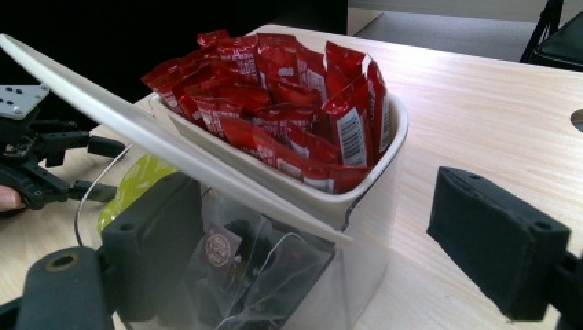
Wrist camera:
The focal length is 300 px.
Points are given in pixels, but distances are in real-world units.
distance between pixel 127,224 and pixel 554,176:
31.7 centimeters
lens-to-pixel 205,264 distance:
14.9 centimeters
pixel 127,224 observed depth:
6.2 centimeters
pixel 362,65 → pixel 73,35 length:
73.1 centimeters
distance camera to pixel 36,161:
31.2 centimeters
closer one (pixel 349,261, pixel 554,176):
pixel 349,261
